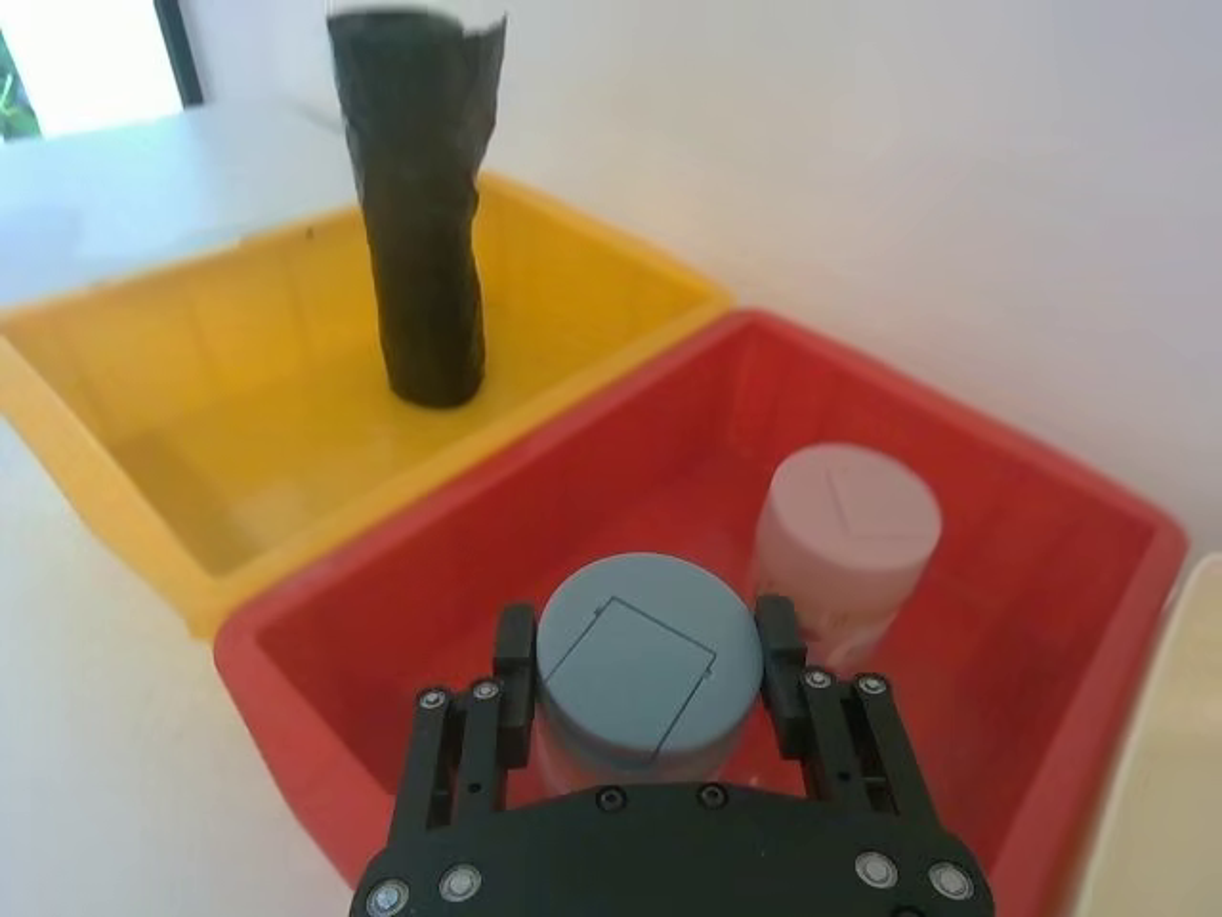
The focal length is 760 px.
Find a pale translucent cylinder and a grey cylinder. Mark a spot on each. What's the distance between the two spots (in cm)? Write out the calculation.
Pale translucent cylinder: at (850, 528), depth: about 21.3 cm
Grey cylinder: at (631, 660), depth: about 16.5 cm
Gap across the image: about 6.8 cm
Depth gap = 21.3 - 16.5 = 4.8 cm
Straight-line distance = sqrt(gap across the image^2 + depth gap^2) = sqrt(6.8^2 + 4.8^2) = 8.3 cm
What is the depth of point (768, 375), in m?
0.320
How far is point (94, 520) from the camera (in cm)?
21.3
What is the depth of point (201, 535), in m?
0.294
